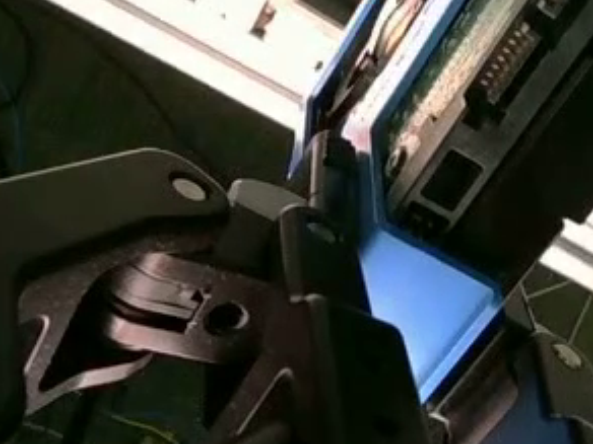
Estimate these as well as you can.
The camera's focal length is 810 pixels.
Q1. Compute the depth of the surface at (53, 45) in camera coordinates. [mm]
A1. Approximately 1313 mm.

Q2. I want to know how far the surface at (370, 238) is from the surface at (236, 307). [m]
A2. Somewhere around 0.03 m.

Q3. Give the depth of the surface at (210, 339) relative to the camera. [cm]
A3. Approximately 11 cm.

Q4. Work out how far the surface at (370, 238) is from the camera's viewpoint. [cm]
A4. Roughly 13 cm from the viewpoint.

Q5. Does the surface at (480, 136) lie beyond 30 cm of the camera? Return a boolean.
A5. false

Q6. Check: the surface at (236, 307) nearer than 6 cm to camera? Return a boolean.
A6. false

